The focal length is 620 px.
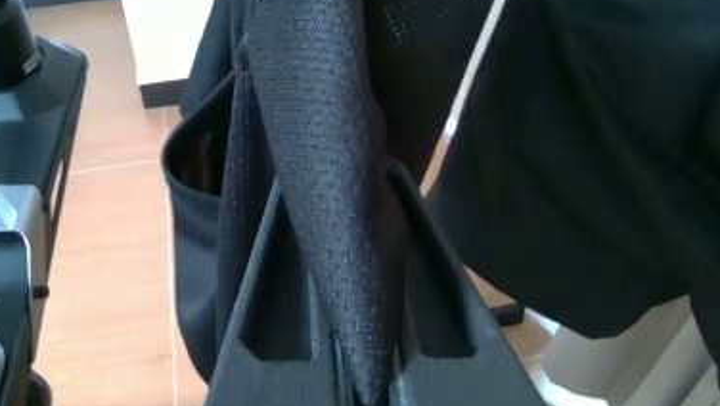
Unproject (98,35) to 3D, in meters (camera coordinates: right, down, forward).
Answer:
(-0.861, -0.552, 1.928)

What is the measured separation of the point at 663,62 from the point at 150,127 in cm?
144.1

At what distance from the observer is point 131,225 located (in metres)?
1.412

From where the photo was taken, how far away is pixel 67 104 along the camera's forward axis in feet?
1.726

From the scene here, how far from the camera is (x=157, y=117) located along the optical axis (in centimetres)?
168.0

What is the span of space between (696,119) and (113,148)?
1.442 meters

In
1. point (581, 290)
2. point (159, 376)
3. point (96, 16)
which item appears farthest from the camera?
point (96, 16)

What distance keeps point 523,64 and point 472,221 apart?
0.199 m

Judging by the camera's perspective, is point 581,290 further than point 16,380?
Yes

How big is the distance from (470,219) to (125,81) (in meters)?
1.448

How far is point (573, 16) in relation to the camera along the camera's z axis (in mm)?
481

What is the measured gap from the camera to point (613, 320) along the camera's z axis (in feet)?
2.090

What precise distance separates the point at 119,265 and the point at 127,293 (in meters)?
0.084

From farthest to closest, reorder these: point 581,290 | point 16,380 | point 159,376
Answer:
point 159,376
point 581,290
point 16,380

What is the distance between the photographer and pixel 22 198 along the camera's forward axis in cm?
44.1

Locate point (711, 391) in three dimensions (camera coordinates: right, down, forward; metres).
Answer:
(0.443, 0.240, 0.828)

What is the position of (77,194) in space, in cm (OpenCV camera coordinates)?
(-70.6, -2.1, 146.4)

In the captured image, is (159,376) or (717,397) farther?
(159,376)

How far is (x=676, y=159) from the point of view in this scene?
0.492m

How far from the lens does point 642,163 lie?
0.506 meters

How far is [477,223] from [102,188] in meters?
1.121

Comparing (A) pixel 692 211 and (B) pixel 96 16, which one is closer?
(A) pixel 692 211

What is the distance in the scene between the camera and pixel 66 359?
1169 millimetres
